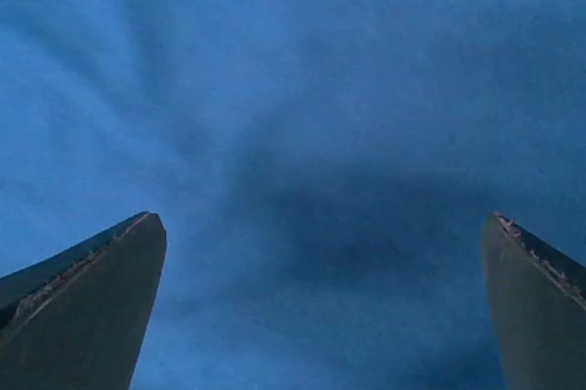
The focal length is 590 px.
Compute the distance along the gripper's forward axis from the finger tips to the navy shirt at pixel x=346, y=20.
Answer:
5.6 cm
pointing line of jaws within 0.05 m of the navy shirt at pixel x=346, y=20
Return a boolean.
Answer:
true
